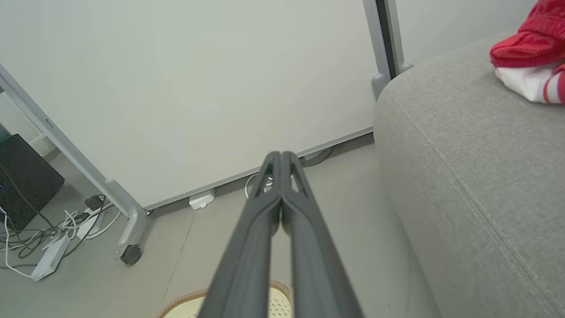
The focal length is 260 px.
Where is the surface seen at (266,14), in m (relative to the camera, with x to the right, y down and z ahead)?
(-0.040, -0.354, 0.603)

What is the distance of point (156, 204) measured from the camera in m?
0.969

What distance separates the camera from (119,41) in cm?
63.2

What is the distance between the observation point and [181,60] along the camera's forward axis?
2.174 ft

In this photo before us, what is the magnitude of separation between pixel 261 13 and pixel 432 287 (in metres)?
0.640

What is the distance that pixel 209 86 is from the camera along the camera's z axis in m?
0.707

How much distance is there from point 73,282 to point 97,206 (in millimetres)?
434

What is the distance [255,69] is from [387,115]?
0.404m

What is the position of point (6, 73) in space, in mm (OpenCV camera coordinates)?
(-773, -239, 664)

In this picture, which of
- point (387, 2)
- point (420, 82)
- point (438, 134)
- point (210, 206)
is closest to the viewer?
point (438, 134)

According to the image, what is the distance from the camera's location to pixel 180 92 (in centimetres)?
71.4

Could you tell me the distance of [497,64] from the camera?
0.279 meters

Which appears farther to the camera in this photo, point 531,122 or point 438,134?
point 438,134

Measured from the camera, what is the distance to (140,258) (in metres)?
0.878

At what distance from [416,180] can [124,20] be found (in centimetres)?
72.8

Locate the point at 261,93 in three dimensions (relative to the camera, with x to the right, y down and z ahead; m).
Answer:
(-0.059, -0.188, 0.722)

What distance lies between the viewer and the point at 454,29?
629 mm

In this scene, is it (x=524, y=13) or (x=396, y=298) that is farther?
(x=524, y=13)

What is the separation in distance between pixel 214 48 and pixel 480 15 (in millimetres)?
691

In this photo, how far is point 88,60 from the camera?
656 mm

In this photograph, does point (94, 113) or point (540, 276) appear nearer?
point (540, 276)

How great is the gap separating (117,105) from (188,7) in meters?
0.361

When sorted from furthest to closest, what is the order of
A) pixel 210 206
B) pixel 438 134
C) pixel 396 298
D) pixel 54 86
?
pixel 210 206
pixel 54 86
pixel 396 298
pixel 438 134
